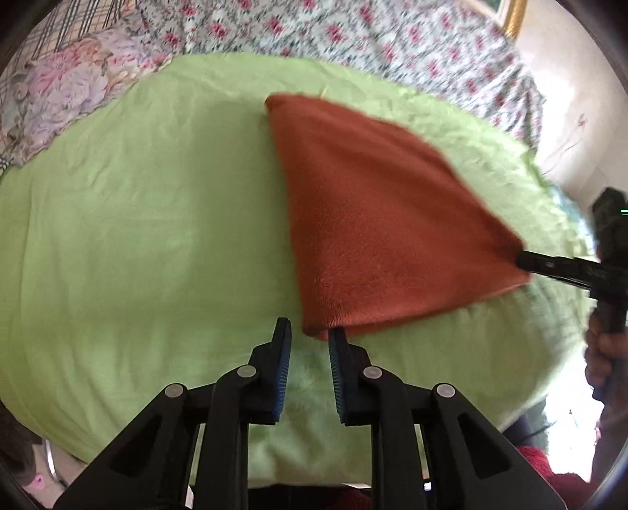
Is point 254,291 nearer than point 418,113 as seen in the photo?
Yes

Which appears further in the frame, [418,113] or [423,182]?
[418,113]

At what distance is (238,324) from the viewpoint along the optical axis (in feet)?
0.465

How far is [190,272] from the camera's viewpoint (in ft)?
0.506

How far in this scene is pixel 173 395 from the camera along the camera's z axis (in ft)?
0.198

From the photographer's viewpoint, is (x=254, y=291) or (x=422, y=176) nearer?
(x=254, y=291)

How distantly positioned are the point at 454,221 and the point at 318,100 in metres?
0.260

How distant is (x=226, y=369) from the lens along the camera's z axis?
0.408ft

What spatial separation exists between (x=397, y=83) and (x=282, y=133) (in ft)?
1.675

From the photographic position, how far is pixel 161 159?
0.729 ft

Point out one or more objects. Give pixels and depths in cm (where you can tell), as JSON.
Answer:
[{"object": "green sheet", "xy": [137, 235], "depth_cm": 16.1}, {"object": "rust-orange cloth", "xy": [377, 220], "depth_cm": 17.1}, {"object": "floral blanket", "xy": [353, 43]}, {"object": "floral pillow", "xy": [71, 86]}]

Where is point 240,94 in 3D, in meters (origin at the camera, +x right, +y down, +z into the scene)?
(-0.125, -0.304, 0.346)

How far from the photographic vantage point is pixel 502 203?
33.6 centimetres

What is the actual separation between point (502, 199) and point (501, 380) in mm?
367

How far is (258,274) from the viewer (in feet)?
0.540

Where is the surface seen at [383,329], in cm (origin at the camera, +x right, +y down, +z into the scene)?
(5.1, 4.6, 15.8)

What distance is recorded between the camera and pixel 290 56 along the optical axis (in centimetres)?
45.4

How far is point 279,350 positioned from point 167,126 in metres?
0.353
